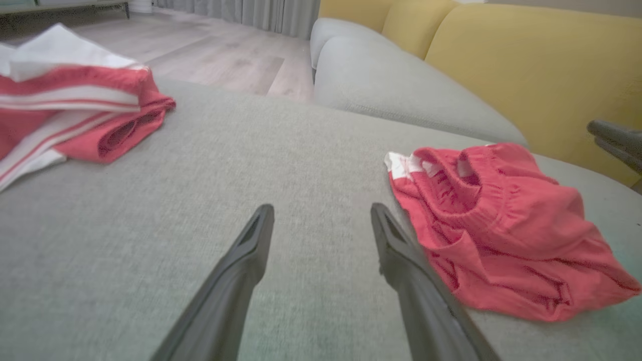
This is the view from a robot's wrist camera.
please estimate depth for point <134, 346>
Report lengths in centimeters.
10.5 centimeters.
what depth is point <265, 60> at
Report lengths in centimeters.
193.5 centimeters.
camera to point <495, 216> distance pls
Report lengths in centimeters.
15.3 centimeters.
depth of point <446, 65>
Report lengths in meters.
1.204 meters.
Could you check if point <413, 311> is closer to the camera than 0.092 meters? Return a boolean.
True
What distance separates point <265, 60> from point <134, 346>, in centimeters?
217.4 centimeters.
